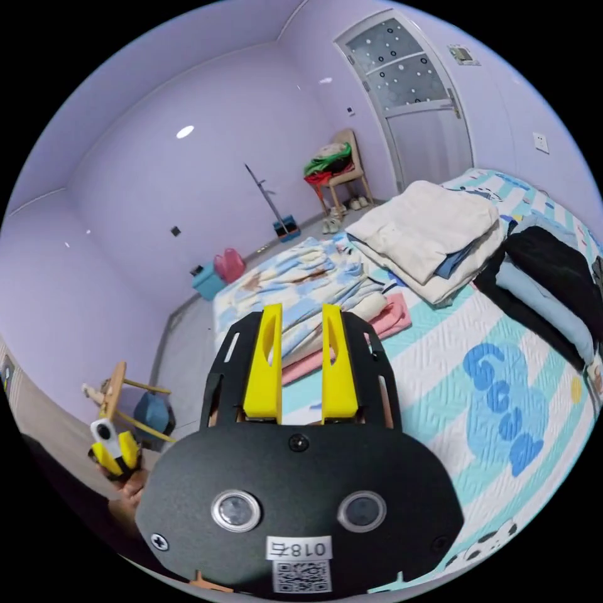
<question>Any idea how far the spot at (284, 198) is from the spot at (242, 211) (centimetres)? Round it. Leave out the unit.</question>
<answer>49</answer>
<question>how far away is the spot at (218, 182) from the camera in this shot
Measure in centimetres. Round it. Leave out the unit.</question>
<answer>145</answer>
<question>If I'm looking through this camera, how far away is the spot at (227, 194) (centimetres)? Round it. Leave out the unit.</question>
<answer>156</answer>
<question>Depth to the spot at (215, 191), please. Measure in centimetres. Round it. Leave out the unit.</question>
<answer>150</answer>
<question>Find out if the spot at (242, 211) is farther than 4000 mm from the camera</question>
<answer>No.</answer>
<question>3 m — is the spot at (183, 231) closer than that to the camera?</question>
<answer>Yes.</answer>
